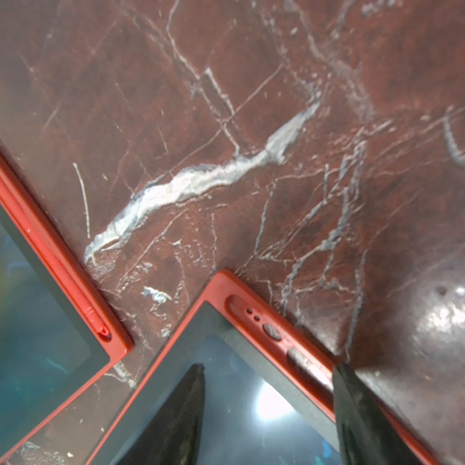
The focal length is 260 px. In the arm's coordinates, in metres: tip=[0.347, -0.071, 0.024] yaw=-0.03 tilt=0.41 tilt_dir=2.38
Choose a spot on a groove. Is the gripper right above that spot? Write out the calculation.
Groove: at (271, 332)
Spot straight below the gripper: (276, 359)
Offset right in the image ≈ -0.002 m
Offset up in the image ≈ 0.010 m
Image right, in the arm's axes = (cos(yaw), sin(yaw)) = (cos(-0.03), sin(-0.03)) = (1.000, -0.030)
Image up, in the arm's axes = (-sin(yaw), cos(yaw)) = (0.030, 1.000)
Move = offset right × image right + offset up × image up = -0.002 × (1.000, -0.030) + 0.010 × (0.030, 1.000) = (-0.002, 0.010) m
Goal = tip + move = (0.347, -0.071) + (-0.002, 0.010) = (0.345, -0.061) m
Distance to move = √((-0.002)² + 0.010²) = 0.010 m
Lined up (within 0.02 m)? 0.010 < 0.02, so yes
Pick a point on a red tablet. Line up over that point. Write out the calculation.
Red tablet: at (247, 419)
Spot straight below the gripper: (276, 359)
Offset right in the image ≈ -0.013 m
Offset up in the image ≈ -0.032 m
Image right, in the arm's axes = (cos(yaw), sin(yaw)) = (cos(-0.03), sin(-0.03)) = (1.000, -0.030)
Image up, in the arm's axes = (-sin(yaw), cos(yaw)) = (0.030, 1.000)
Move = offset right × image right + offset up × image up = -0.013 × (1.000, -0.030) + (-0.032) × (0.030, 1.000) = (-0.014, -0.032) m
Goal = tip + move = (0.347, -0.071) + (-0.014, -0.032) = (0.333, -0.103) m
Distance to move = √((-0.014)² + (-0.032)²) = 0.035 m
Already lined up (within 0.02 m)? 0.035 ≥ 0.02, so no
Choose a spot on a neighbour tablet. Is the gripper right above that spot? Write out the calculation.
Neighbour tablet: at (2, 301)
Spot straight below the gripper: (276, 359)
Offset right in the image ≈ -0.175 m
Offset up in the image ≈ -0.005 m, after correcting for the viewing angle (in raw pixels, the point is above the landing spot)
Image right, in the arm's axes = (cos(yaw), sin(yaw)) = (cos(-0.03), sin(-0.03)) = (1.000, -0.030)
Image up, in the arm's axes = (-sin(yaw), cos(yaw)) = (0.030, 1.000)
Move = offset right × image right + offset up × image up = -0.175 × (1.000, -0.030) + (-0.005) × (0.030, 1.000) = (-0.175, 0.000) m
Goal = tip + move = (0.347, -0.071) + (-0.175, 0.000) = (0.172, -0.071) m
Distance to move = √((-0.175)² + 0.000²) = 0.175 m
Lined up (within 0.02 m)? 0.175 ≥ 0.02, so no
